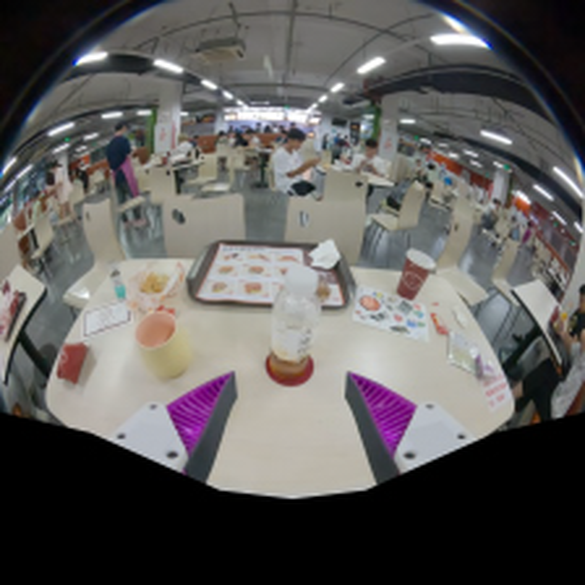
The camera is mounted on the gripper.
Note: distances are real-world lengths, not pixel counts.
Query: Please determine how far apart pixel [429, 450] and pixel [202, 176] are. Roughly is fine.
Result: 366 cm
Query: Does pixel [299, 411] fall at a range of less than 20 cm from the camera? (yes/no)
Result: No
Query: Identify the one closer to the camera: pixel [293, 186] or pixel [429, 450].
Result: Pixel [429, 450]
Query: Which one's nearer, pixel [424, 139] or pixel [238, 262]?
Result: Pixel [238, 262]
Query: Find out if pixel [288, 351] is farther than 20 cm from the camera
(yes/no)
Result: Yes
